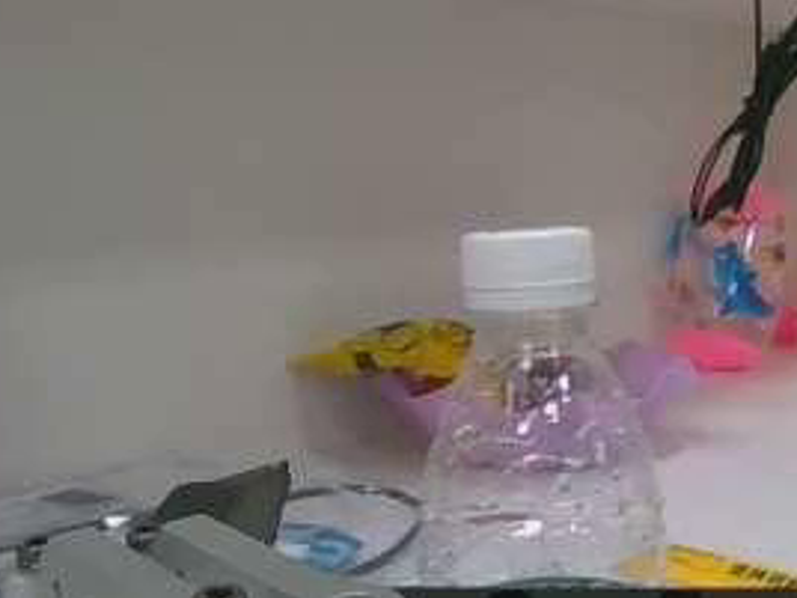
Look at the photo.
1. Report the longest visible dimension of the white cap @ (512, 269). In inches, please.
1.2
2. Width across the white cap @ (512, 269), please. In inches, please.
0.7
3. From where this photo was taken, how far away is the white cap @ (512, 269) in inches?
10.7
